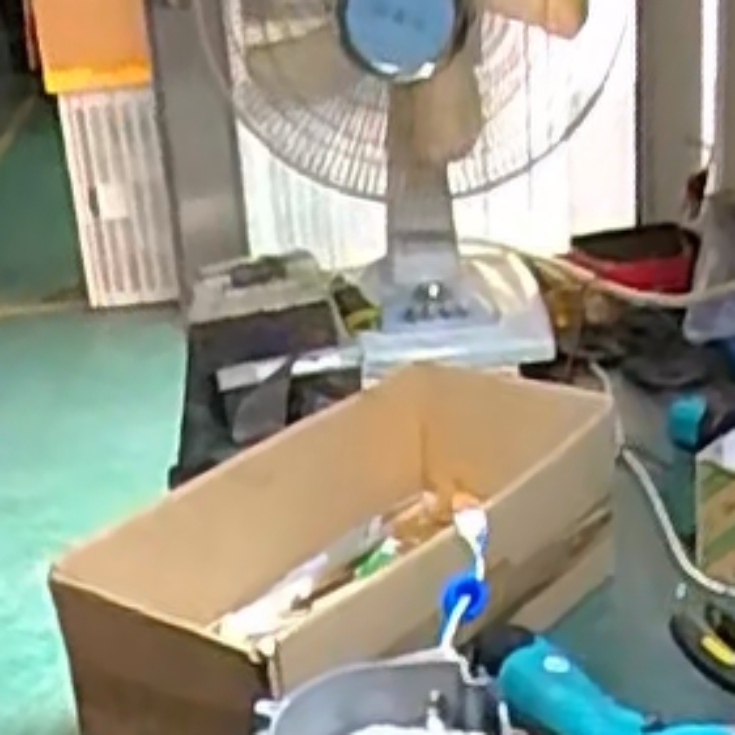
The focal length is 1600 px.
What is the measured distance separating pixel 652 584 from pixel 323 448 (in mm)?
283

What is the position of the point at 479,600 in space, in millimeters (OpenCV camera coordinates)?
(62, 128, 875)

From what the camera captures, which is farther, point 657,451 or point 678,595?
point 657,451

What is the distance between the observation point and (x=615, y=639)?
1200 millimetres

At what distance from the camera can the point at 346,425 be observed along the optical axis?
1295mm

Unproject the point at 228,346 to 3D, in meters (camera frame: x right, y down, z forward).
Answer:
(-0.141, -0.021, 1.621)

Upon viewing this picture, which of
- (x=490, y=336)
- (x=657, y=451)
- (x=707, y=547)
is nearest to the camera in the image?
(x=707, y=547)

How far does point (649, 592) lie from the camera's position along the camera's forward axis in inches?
49.25

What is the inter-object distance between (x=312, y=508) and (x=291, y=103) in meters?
0.502

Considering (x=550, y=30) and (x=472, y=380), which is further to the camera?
(x=550, y=30)

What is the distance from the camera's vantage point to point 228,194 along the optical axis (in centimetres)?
206.0

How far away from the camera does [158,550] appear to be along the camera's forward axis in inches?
44.80

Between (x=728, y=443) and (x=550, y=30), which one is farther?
(x=550, y=30)

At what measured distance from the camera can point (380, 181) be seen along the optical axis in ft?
5.722

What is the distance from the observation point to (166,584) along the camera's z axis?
1.124 metres

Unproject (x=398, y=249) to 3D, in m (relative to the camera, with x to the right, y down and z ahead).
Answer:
(0.035, -0.133, 1.824)

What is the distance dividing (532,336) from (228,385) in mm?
328

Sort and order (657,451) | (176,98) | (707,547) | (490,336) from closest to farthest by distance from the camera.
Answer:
1. (707,547)
2. (657,451)
3. (490,336)
4. (176,98)

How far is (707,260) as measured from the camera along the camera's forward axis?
178.4cm

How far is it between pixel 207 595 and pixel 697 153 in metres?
1.050

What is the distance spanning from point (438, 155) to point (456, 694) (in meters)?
0.996

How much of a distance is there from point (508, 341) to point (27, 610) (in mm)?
1283

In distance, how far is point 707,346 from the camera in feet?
5.427
